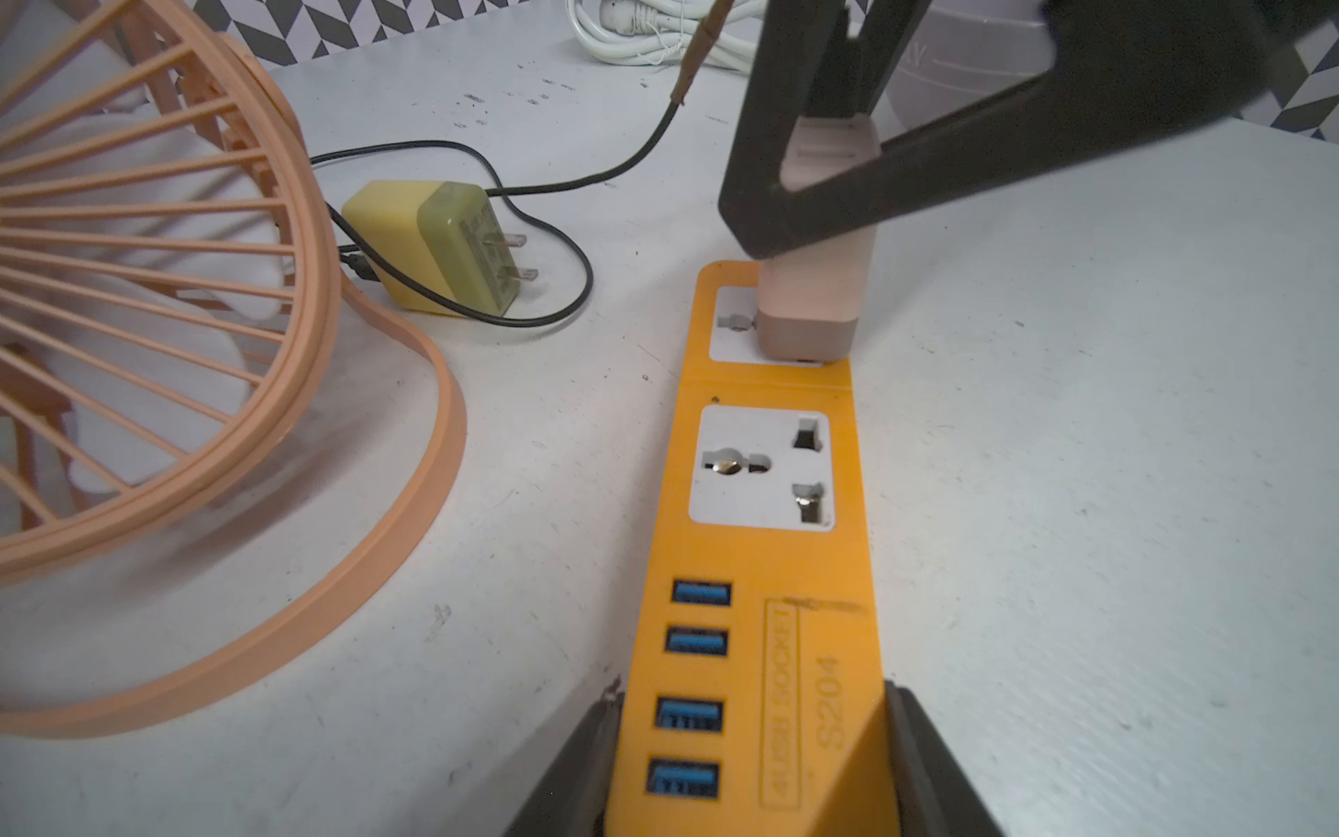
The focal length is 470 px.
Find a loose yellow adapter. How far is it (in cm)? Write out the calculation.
Pixel: (427, 250)
Edges: (410, 276), (480, 188)
Size in pixels = sqrt((480 - 410)^2 + (276 - 188)^2) = 112 px
Real size ≈ 4.3 cm
Distance from the camera = focal length * real size / size in pixels = 470 * 4.3 / 112 = 18.0 cm
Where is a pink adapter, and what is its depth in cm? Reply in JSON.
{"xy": [803, 319], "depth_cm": 12.2}
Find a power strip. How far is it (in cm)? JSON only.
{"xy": [760, 551], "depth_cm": 10.6}
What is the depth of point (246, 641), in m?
0.118
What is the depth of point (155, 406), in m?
0.130
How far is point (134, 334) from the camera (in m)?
0.128
